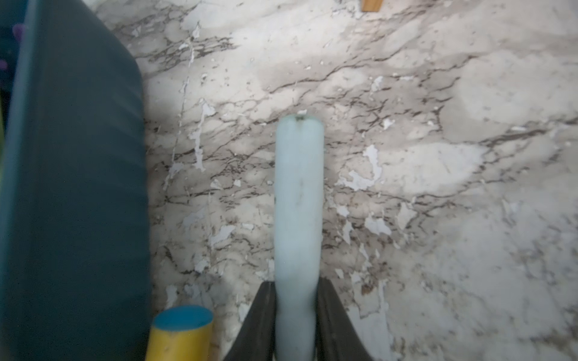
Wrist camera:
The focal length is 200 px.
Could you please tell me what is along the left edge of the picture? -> It is a dark blue-teal container, only partly in view.
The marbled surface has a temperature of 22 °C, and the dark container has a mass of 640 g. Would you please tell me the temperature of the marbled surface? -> The marbled surface has a temperature of 22 °C.
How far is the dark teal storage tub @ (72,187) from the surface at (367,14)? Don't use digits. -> eighteen centimetres
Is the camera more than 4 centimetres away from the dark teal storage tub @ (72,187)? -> yep
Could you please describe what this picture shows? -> A pale, light blue stick-shaped object lies on a marbled surface by the dark gripper fingers, with a dark blue-teal container on the left and a few other items partly in view.
